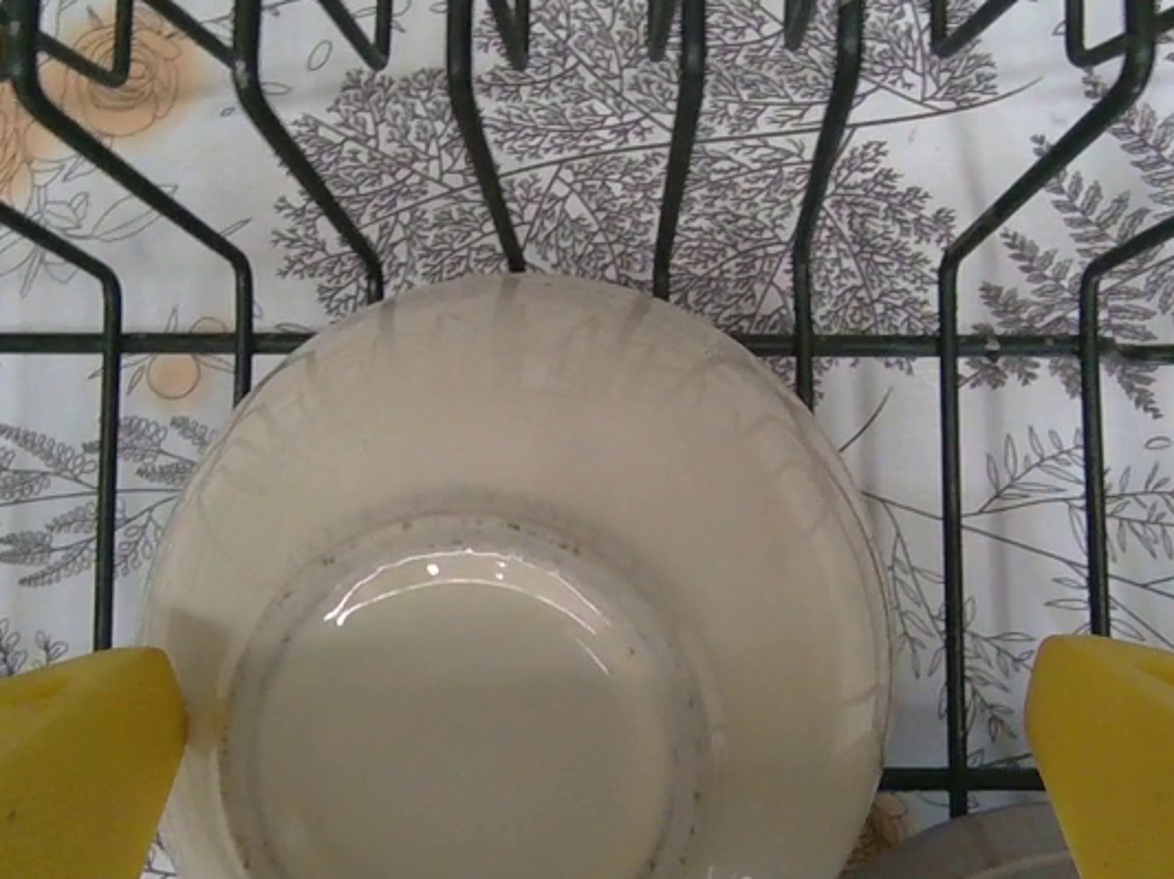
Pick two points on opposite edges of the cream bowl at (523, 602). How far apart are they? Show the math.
Real size: about 8.9 cm
Edges: (150, 579), (882, 579)
Size in pixels = 882 - 150 = 732 px
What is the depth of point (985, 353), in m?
0.175
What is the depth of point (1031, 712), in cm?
9.4
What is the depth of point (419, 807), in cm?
8.9
